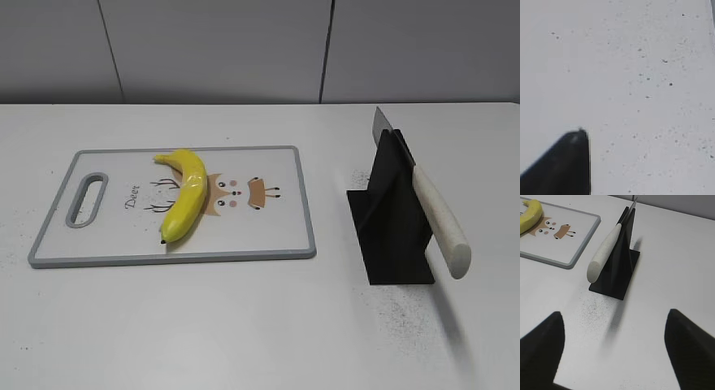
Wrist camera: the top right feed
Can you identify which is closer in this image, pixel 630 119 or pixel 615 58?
pixel 630 119

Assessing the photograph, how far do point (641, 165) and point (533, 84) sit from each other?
0.417ft

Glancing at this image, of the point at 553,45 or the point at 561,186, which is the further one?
the point at 553,45

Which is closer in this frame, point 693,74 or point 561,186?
point 561,186

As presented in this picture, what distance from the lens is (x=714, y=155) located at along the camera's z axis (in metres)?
0.356

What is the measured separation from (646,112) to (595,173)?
64 millimetres

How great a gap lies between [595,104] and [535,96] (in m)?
0.054

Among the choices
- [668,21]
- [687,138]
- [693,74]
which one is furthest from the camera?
[668,21]

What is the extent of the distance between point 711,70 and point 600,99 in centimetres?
10.0

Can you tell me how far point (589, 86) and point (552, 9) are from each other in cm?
10.5

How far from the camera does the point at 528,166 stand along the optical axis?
380 millimetres

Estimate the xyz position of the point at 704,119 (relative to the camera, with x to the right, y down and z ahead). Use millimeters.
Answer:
(71, 18, 373)

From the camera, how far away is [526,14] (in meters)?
0.468

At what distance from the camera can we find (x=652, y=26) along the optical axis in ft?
1.419

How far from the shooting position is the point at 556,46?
43.9 cm

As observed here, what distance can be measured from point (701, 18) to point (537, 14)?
16.5cm

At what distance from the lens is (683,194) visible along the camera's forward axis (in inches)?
13.58

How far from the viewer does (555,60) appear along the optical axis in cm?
43.1

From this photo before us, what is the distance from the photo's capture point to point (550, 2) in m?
0.471

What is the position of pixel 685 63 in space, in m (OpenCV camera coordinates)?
(0.060, -0.029, 0.404)

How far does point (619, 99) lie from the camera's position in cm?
39.7

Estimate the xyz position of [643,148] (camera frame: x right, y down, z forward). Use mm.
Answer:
(21, 40, 370)

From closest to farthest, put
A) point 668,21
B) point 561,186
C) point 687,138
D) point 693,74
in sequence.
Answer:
point 561,186 → point 687,138 → point 693,74 → point 668,21
